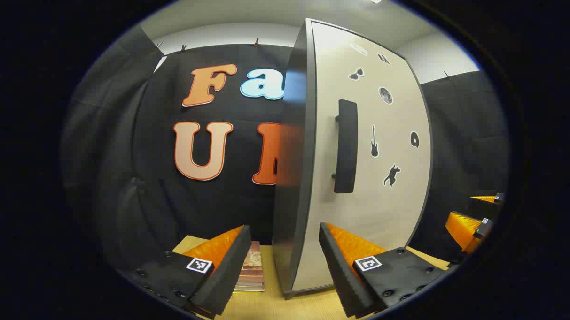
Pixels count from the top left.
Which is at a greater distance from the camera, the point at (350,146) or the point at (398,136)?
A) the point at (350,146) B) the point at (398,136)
B
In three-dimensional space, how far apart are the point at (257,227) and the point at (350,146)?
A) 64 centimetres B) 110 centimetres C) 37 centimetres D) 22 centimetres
A
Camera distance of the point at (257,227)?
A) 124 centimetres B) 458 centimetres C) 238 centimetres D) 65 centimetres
D
